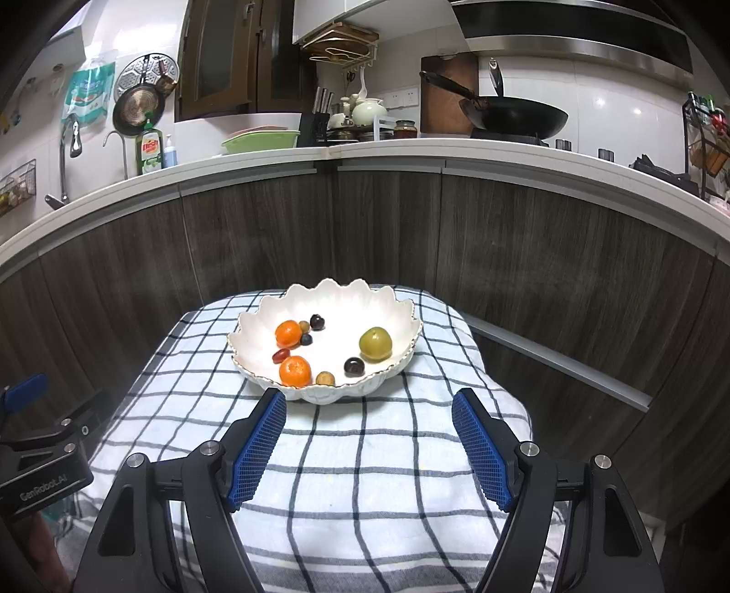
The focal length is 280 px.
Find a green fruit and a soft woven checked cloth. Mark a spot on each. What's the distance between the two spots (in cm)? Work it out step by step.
Green fruit: at (376, 345), depth ≈ 39.2 cm
Soft woven checked cloth: at (368, 497), depth ≈ 23.2 cm
Gap across the image ≈ 13.5 cm
Depth gap = 39.2 − 23.2 = 16.0 cm
Distance = √(gap across the image² + depth gap²) = √(13.5² + 16.0²) = 20.9 cm
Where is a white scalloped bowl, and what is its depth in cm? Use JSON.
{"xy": [351, 309], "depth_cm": 50.5}
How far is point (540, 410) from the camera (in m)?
0.54
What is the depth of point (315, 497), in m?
0.23
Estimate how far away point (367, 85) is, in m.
1.06
